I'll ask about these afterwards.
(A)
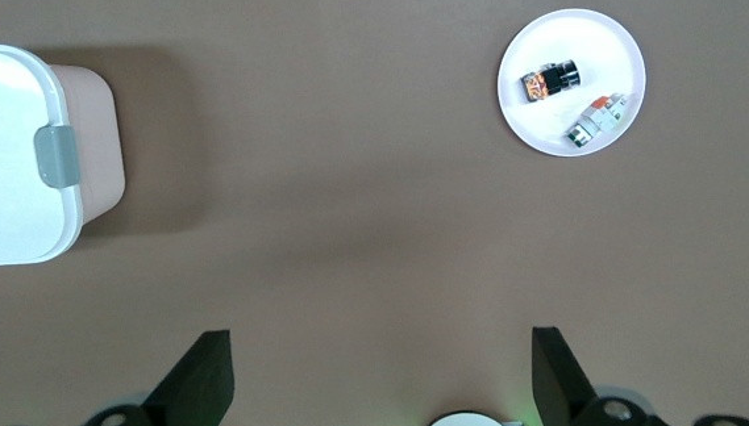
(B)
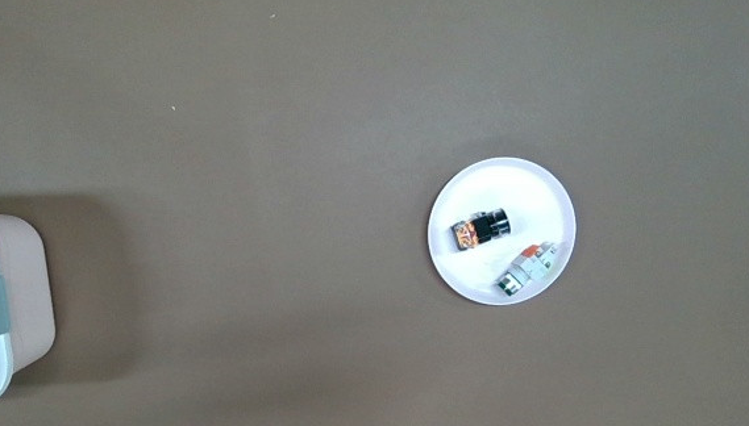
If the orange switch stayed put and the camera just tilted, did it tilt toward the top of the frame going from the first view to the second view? yes
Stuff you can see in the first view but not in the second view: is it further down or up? down
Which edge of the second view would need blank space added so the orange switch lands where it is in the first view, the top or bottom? bottom
